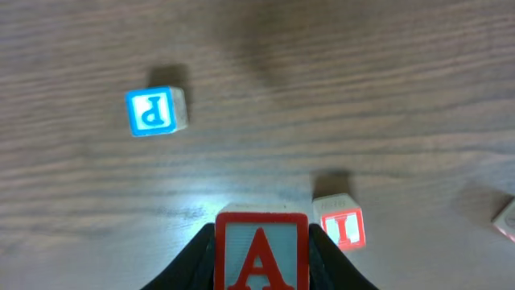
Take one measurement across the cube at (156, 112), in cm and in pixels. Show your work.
True size ~ 3.0 cm
Opposite edges: (153, 87), (160, 134)
Size in pixels = sqrt((160 - 153)**2 + (134 - 87)**2) = 48 px
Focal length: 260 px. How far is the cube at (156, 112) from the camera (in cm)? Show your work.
Distance = focal length * true size / size in pixels = 260 * 3.0 / 48 = 16.2 cm
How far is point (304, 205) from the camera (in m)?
0.216
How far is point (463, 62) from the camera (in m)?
0.198
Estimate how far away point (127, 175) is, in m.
0.210
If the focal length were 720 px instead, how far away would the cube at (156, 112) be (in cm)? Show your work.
Distance = focal length * true size / size in pixels = 720 * 3.0 / 48 = 45.0 cm
